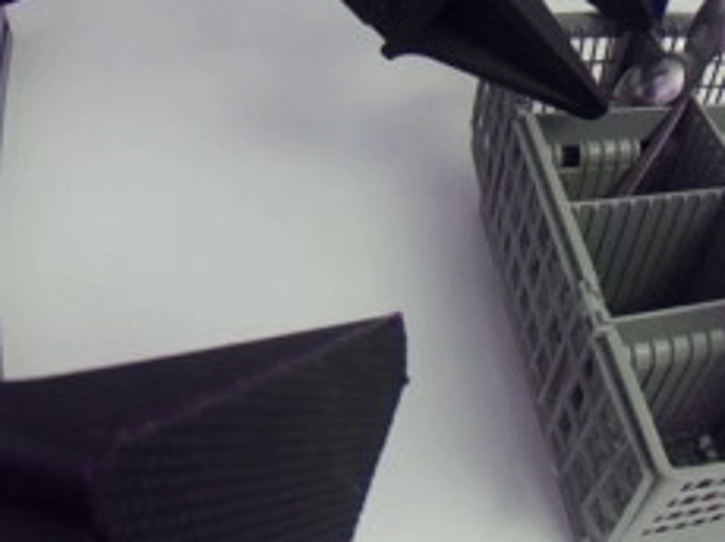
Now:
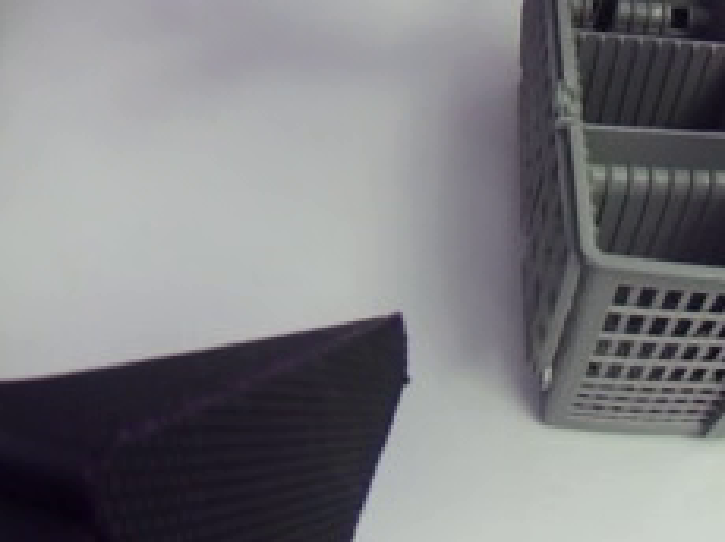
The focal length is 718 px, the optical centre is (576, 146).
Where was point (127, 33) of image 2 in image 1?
[152, 101]
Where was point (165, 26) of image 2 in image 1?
[189, 96]
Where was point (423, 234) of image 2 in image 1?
[448, 314]
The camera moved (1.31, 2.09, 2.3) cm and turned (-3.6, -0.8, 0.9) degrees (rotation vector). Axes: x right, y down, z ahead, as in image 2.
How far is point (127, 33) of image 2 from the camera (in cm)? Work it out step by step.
Match in image 1: (152, 101)
Lens distortion: too large to triangulate
Depth by eye: about 38.8 cm
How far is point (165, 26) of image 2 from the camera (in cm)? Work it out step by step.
Match in image 1: (189, 96)
Lens distortion: too large to triangulate
Depth by eye: about 39.8 cm
